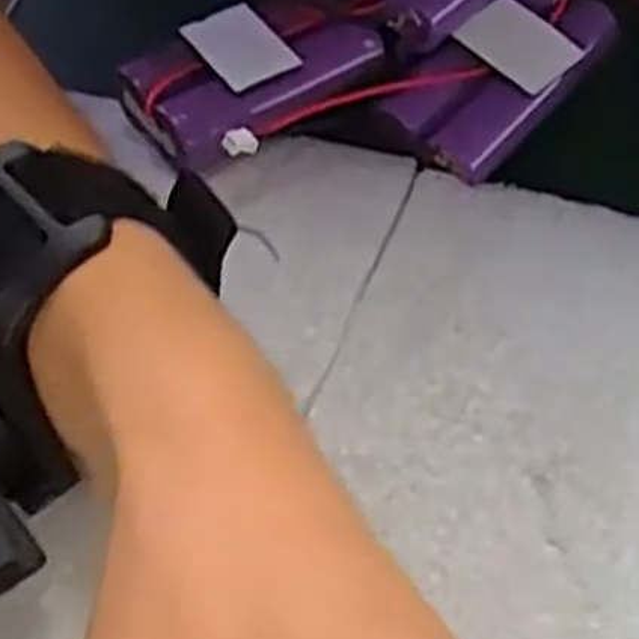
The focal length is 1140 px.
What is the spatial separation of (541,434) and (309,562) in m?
0.095

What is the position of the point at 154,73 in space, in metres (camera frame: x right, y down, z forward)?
(-0.042, -0.064, 0.301)

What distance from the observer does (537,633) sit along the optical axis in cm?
23.8

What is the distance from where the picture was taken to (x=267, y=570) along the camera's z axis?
0.177 metres

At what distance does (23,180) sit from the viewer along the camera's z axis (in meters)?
0.224

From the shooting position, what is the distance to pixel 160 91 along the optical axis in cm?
29.8

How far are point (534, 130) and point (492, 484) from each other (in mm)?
110

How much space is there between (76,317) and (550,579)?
4.56 inches

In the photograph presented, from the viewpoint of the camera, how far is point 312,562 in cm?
18.1

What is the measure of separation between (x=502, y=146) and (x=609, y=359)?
0.072m

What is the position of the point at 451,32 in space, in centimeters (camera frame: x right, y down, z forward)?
(3.6, -7.7, 31.1)

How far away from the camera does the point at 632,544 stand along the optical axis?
0.246 meters

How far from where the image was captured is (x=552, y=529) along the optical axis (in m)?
0.249

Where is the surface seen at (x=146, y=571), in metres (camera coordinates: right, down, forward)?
(-0.026, 0.039, 0.175)

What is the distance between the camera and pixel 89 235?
0.214m

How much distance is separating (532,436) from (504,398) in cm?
1.2

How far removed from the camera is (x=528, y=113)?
306mm

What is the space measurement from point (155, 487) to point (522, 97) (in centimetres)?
16.6
